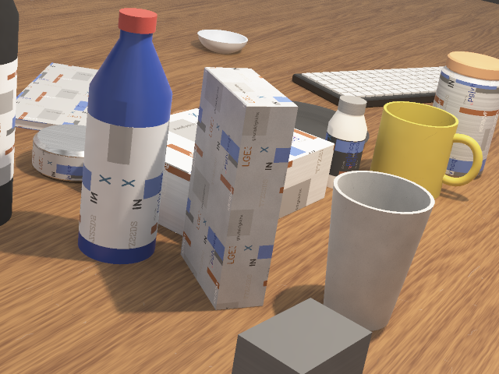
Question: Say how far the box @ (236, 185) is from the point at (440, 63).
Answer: about 104.0 cm

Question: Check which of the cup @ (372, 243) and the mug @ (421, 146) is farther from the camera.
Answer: the mug

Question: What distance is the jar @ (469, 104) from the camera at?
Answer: about 98.5 cm

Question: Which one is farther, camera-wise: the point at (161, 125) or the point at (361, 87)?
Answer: the point at (361, 87)

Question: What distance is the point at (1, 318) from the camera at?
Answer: about 62.2 cm

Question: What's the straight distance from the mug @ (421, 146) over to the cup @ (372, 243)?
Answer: about 30.9 cm

